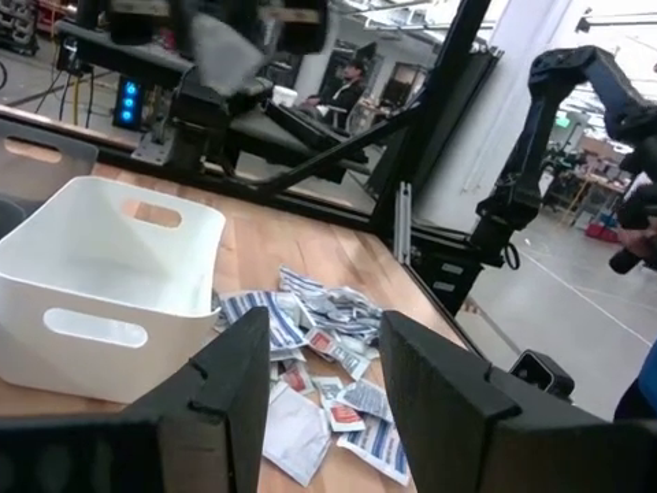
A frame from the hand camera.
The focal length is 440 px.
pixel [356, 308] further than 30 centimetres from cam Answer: Yes
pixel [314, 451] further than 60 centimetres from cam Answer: No
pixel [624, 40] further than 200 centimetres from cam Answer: Yes
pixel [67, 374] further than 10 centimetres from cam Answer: Yes
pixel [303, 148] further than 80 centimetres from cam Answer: Yes
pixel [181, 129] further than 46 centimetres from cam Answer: Yes
